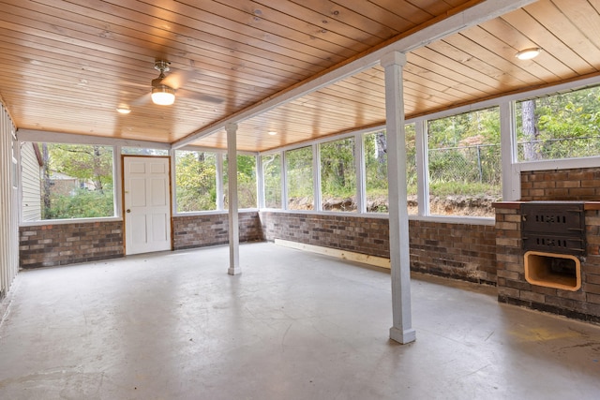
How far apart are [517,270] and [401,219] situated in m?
1.73

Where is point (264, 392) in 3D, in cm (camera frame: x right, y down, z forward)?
(-22, 122, 211)

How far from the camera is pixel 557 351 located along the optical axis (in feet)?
8.34

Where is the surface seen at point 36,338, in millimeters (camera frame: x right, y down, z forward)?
(-2376, 1249, 3002)

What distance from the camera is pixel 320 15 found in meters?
2.35

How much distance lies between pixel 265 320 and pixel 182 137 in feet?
16.3

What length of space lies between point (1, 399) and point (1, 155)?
3182 mm

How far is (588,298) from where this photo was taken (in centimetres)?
304

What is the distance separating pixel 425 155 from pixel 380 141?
105 cm

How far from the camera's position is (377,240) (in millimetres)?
5867

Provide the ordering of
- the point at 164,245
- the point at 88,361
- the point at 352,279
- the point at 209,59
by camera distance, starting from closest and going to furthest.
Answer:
1. the point at 88,361
2. the point at 209,59
3. the point at 352,279
4. the point at 164,245

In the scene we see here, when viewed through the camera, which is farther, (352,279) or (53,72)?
(352,279)

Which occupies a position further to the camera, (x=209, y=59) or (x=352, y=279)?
(x=352, y=279)

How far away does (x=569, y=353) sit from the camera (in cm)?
251

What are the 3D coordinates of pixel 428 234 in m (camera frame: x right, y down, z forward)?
(1.95, 0.53, 5.05)

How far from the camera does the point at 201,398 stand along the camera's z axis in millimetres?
2061

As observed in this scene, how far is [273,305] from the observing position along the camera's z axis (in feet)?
12.3

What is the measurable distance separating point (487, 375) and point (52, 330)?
3.75 metres

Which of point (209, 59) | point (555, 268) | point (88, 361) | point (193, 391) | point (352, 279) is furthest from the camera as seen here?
point (352, 279)

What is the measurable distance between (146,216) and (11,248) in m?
2.59

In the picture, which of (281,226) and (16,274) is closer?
(16,274)

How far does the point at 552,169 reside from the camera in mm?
3789

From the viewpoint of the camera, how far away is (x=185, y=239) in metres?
7.87
